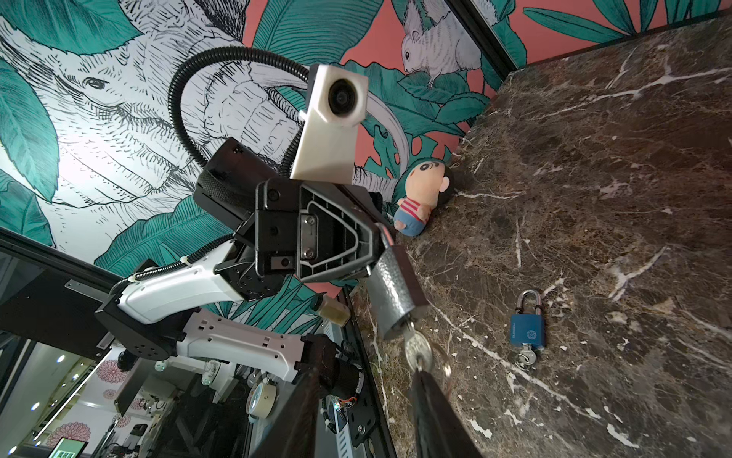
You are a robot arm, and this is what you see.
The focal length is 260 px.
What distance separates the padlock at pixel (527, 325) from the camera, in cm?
32.1 cm.

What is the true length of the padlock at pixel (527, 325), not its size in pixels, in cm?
7.1 cm.

